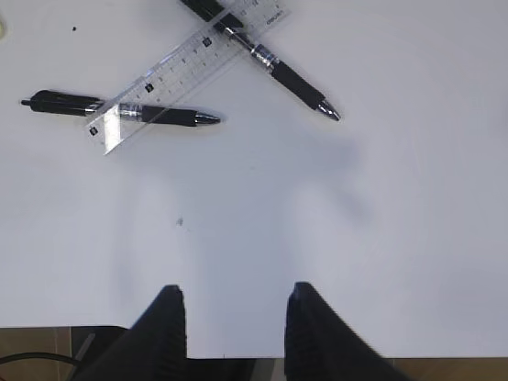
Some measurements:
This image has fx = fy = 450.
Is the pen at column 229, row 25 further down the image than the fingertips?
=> no
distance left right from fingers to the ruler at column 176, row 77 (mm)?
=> 34 millimeters to the left
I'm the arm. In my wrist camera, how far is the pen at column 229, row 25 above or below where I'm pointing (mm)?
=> 57 millimeters up
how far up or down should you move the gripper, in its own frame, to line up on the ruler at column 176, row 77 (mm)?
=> 24 millimeters up
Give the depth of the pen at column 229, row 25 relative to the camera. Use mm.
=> 298 millimeters
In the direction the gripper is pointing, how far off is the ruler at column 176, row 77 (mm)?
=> 215 millimeters
